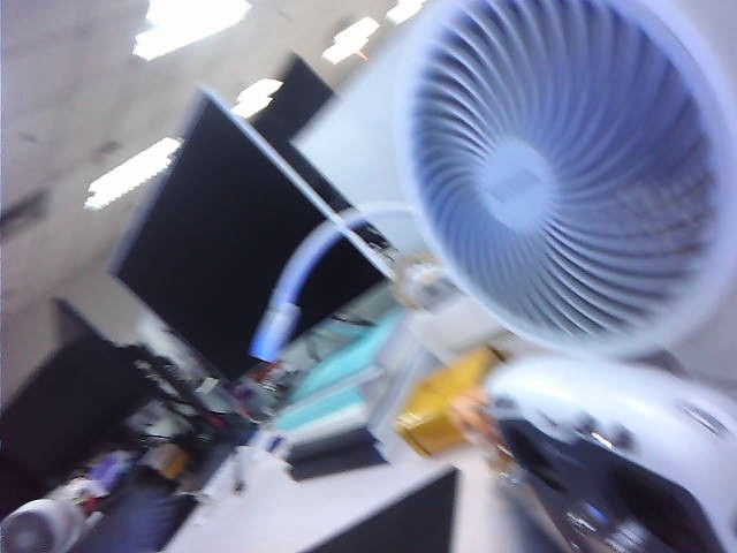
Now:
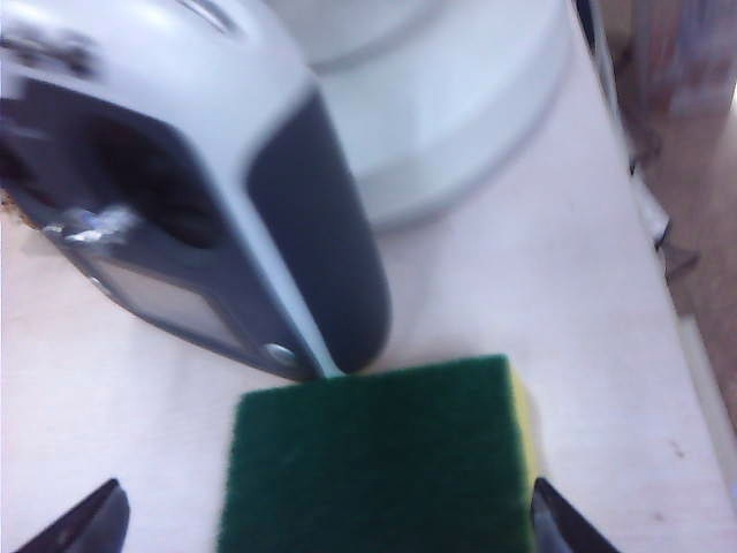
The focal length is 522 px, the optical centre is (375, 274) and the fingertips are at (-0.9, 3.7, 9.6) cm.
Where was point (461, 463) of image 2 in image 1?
out of view
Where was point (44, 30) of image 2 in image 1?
[598, 420]
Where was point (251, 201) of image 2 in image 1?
[735, 539]
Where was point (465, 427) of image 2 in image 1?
out of view
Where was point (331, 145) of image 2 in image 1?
out of view
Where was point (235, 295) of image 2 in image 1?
out of view
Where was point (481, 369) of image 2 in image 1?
out of view
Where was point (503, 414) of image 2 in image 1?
out of view
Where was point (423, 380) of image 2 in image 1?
out of view
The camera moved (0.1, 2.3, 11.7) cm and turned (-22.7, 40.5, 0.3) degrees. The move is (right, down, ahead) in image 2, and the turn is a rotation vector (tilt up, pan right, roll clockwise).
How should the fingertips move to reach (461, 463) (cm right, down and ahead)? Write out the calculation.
In image 1: out of view, so can't triangulate
Depth ~ 16.1 cm
Right of the camera = (x - centre x) * depth / focal length = (461 - 375) * 16.1 / 522 = 2.7 cm
Down from the camera = (y - centre y) * depth / focal length = (463 - 274) * 16.1 / 522 = 5.8 cm
Offset = (right, down, depth) - fingertips = (2.7, 5.8, 16.1) - (-0.9, 3.7, 9.6) = (3.6, 2.1, 6.5) cm
Between the fingers? no
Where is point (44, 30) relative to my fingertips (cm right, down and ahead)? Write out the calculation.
In image 1: (598, 420)
Lens distortion: small
Without the rotation = (598, 420) rotated by (22.7, -40.5, -0.3) degrees = (206, 199)
Parallax in y = 199 - 30 = 169 px
Pixels from centre = 199 - 274 = -75 px
Depth = (focal length * move down - pixels from centre * move ahead) / parallax = (522 * 2.3 - (-75) * 11.7) / 169 = (1200.6 - (-877.5)) / 169 = 2078.1 / 169 = 12.3 cm
Right of the camera = (x - centre x) * depth / focal length = (44 - 375) * 12.3 / 522 = -7.8 cm
Down from the camera = (y - centre y) * depth / focal length = (30 - 274) * 12.3 / 522 = -5.7 cm
Offset = (right, down, depth) - fingertips = (-7.8, -5.7, 12.3) - (-0.9, 3.7, 9.6) = (-6.9, -9.4, 2.7) cm
Between the fingers? no
